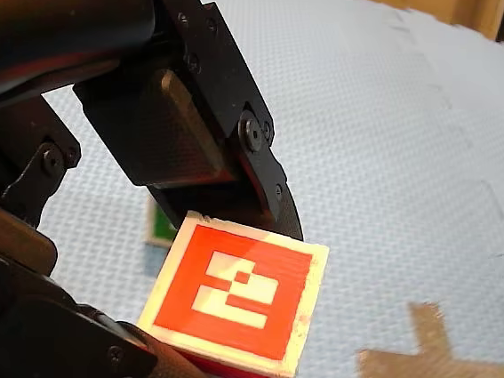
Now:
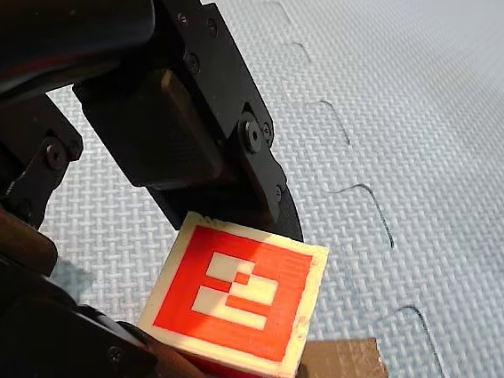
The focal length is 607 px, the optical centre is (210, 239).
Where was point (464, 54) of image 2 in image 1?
out of view
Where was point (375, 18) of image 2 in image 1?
[503, 108]
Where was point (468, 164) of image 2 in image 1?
out of view
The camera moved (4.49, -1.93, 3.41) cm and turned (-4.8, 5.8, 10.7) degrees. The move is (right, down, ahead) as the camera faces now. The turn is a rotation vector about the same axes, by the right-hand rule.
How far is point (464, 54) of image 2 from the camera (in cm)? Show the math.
Match in image 1: out of view, so can't triangulate
Estimated depth ~ 33.2 cm
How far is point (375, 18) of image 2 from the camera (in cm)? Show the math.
Match in image 1: (503, 108)
Lens distortion: too large to triangulate
Estimated depth ~ 35.3 cm
